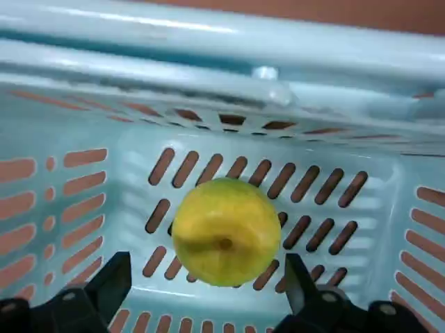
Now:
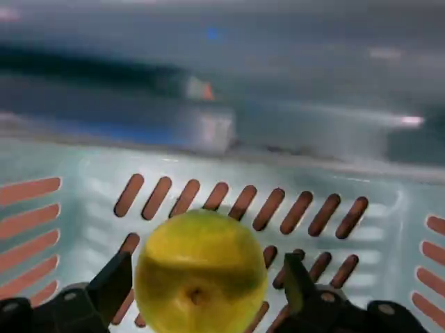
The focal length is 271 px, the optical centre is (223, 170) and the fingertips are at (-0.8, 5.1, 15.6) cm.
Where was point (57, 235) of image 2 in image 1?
[103, 198]
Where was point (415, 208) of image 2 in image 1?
[407, 181]
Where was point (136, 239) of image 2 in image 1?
[167, 204]
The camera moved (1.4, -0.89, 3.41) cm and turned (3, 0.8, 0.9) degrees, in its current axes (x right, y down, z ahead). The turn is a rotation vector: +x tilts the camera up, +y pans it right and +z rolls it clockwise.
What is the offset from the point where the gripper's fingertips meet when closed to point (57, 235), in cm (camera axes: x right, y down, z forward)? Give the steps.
In image 1: (103, 198)
Lens distortion: small
Without the rotation = (103, 198) rotated by (-3, -0.8, -0.9) degrees = (98, 215)
Shift in x = 98 - 57 = 41 px
Pixels from centre = 98 - 223 = -125 px
Depth = (focal length * move right - pixels from centre * move ahead) / shift = (271 * 1.4 - (-125) * 3.41) / 41 = (379.4 - (-426.25)) / 41 = 805.65 / 41 = 19.6 cm
Right of the camera: about -12.2 cm
Down from the camera: about 4.8 cm
Offset = (right, down, depth) - fingertips = (-12.2, 4.8, 19.6) - (-0.8, 5.1, 15.6) = (-11.4, -0.3, 4.0) cm
Between the fingers? no
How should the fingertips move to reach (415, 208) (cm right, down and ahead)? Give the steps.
In image 1: (407, 181)
Lens distortion: small
Without the rotation = (407, 181) rotated by (-3, -0.8, -0.9) degrees = (402, 192)
Shift in y = 192 - 208 = -16 px
Pixels from centre = 192 - 170 = 22 px
Depth = (focal length * move down - pixels from centre * move ahead) / shift = (271 * (-0.89) - 22 * 3.41) / (-16) = (-241.19 - 75.02) / (-16) = -316.21 / (-16) = 19.8 cm
Right of the camera: about 14.2 cm
Down from the camera: about 2.8 cm
Offset = (right, down, depth) - fingertips = (14.2, 2.8, 19.8) - (-0.8, 5.1, 15.6) = (15.0, -2.3, 4.2) cm
Between the fingers? no
